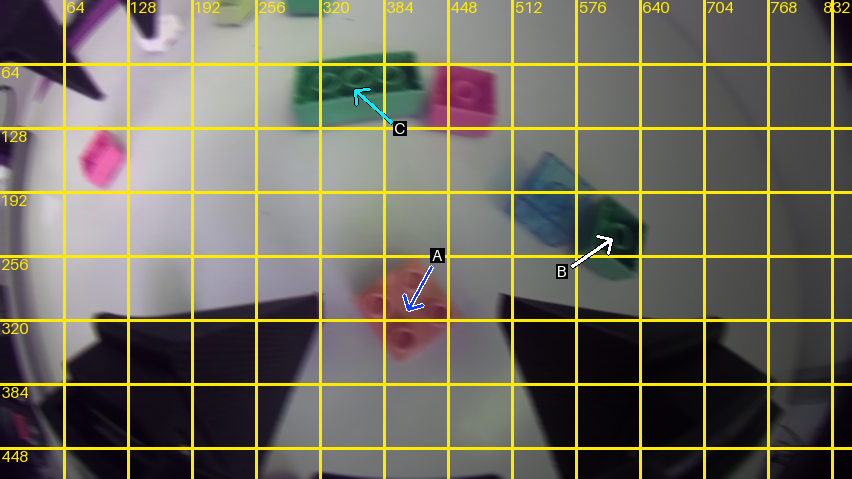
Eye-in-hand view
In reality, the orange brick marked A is 0.030 m wide.
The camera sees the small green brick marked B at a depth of 0.124 m.
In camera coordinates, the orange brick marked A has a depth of 0.109 m.
